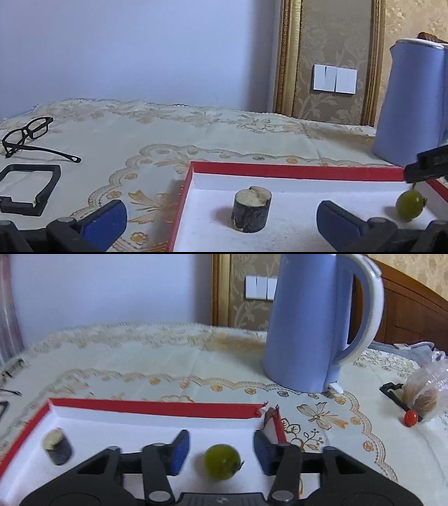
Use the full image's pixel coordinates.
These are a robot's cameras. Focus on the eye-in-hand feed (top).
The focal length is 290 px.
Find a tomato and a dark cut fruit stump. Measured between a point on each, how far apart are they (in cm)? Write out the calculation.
Tomato: at (409, 205), depth ≈ 27.0 cm
Dark cut fruit stump: at (251, 211), depth ≈ 25.3 cm
Difference in the image plane ≈ 18.8 cm
Depth difference = 27.0 - 25.3 = 1.7 cm
Straight-line distance = sqrt(difference in the image plane^2 + depth difference^2) = sqrt(18.8^2 + 1.7^2) = 18.9 cm
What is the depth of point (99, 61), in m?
0.99
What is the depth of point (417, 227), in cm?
26.1
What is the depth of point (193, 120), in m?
0.64
